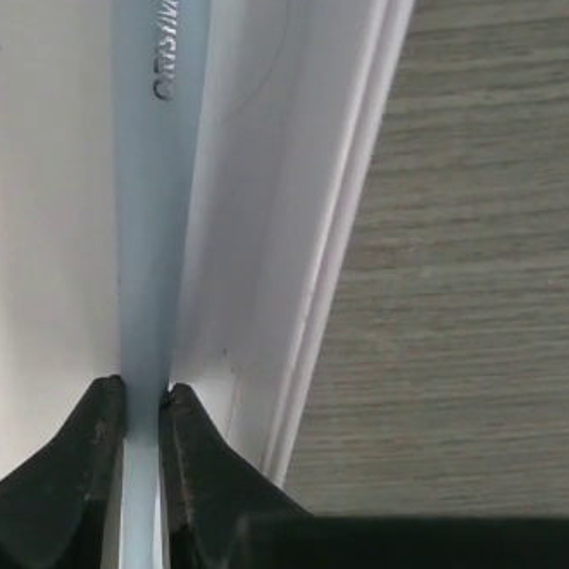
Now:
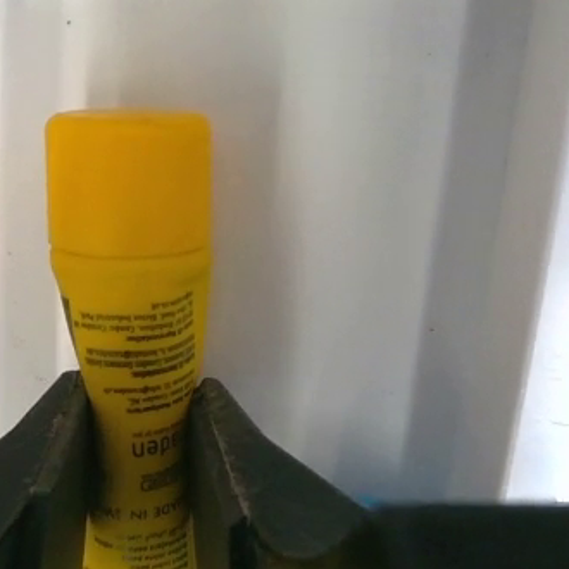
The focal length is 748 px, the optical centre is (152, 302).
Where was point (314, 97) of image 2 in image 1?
out of view
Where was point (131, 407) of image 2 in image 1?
moved
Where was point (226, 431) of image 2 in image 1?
on the gripper
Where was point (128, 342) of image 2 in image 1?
out of view
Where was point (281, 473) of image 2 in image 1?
on the gripper
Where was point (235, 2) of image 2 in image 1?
out of view
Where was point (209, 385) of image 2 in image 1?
on the gripper
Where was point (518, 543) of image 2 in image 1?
on the gripper
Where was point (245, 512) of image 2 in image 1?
on the gripper
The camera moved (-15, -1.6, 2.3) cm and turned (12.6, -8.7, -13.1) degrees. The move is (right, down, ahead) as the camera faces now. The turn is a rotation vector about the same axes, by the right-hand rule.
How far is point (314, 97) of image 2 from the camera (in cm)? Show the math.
In image 1: out of view, so can't triangulate
Estimated depth ~ 13.8 cm
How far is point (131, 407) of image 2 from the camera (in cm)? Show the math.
In image 1: it moved, so can't triangulate
Estimated depth ~ 12.6 cm
